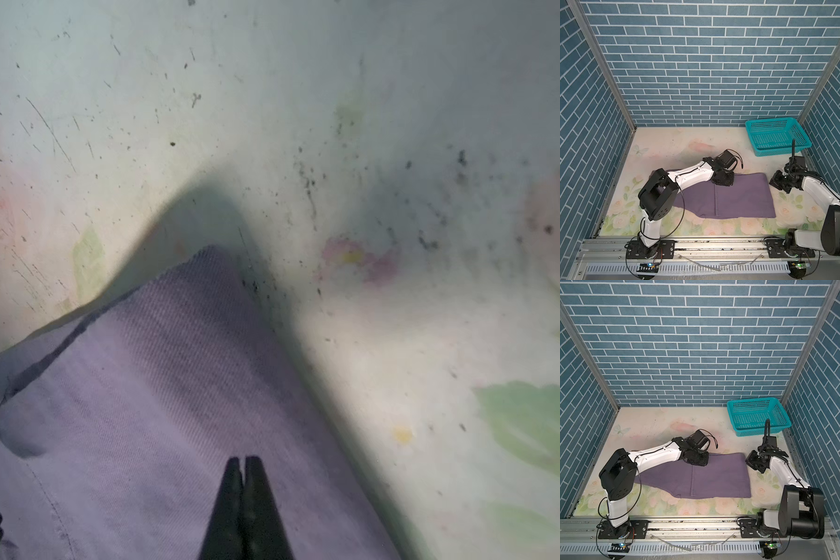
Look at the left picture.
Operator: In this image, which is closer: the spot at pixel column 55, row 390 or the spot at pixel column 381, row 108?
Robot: spot at pixel column 381, row 108
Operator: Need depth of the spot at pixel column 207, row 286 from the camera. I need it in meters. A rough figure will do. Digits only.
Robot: 0.12
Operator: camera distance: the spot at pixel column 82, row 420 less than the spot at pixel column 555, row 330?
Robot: no
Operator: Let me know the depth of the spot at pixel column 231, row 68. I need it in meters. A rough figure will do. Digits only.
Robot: 0.12
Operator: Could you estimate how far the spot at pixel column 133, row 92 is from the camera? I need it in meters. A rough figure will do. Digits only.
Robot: 0.14
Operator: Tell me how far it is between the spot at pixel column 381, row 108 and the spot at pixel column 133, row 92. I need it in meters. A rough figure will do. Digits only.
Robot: 0.11
